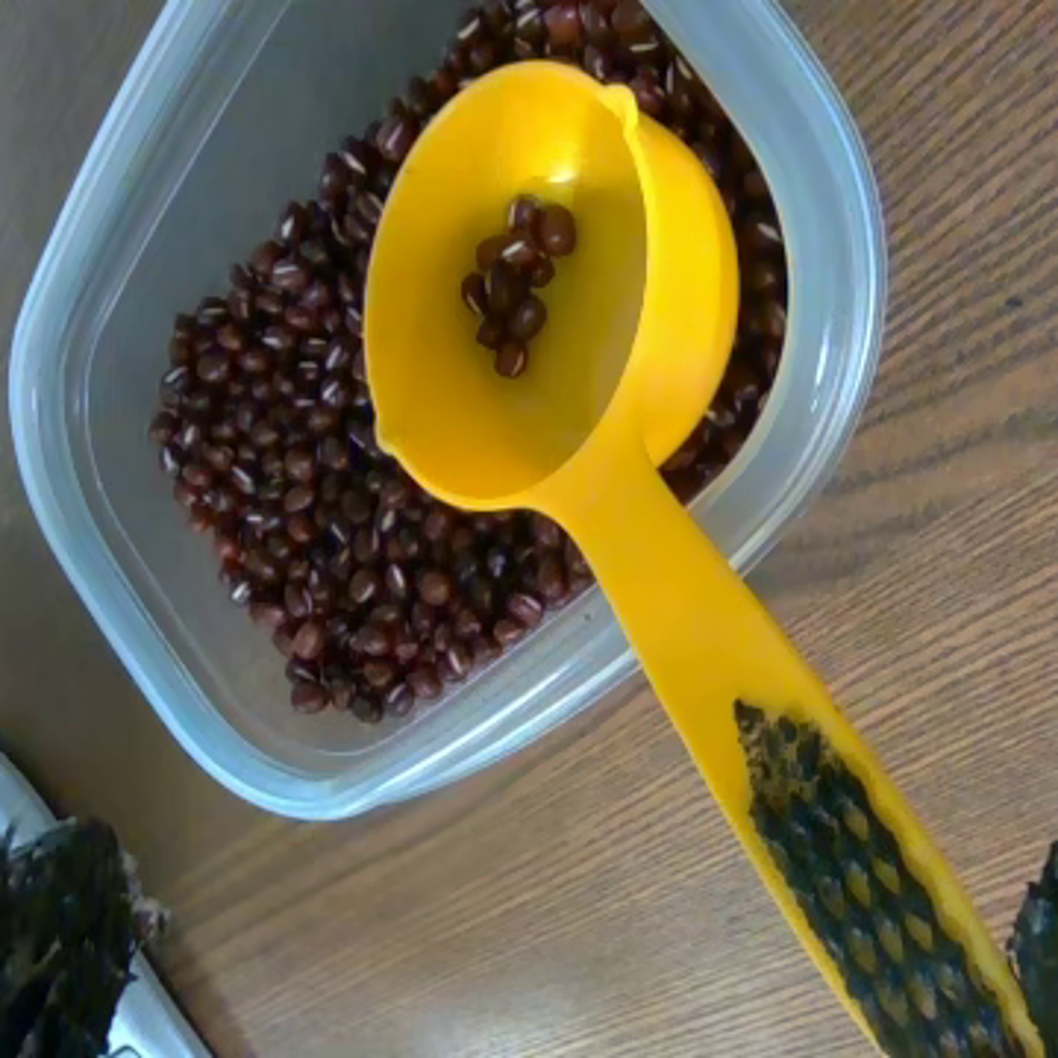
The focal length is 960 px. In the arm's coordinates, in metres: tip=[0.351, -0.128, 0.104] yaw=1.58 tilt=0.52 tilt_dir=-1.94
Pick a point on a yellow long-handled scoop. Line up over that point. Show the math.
Yellow long-handled scoop: at (794, 762)
Going straight down, the gripper lands at: (692, 760)
Gap right in the picture ≈ 0.014 m
Gap up in the picture ≈ 0.004 m
Picture right, in the arm's axes = (cos(yaw), sin(yaw)) = (cos(1.58), sin(1.58)) = (-0.009, 1.000)
Picture up, in the arm's axes = (-sin(yaw), cos(yaw)) = (-1.000, -0.009)
Move = gap right * picture right + gap up * picture up = 0.014 * (-0.009, 1.000) + 0.004 * (-1.000, -0.009) = (-0.004, 0.014) m
New position = tip + move = (0.351, -0.128) + (-0.004, 0.014) = (0.347, -0.114) m
Distance to move = sqrt((-0.004)^2 + 0.014^2) = 0.015 m
Lined up to begin with (within 0.02 m)? 0.015 < 0.02, so yes
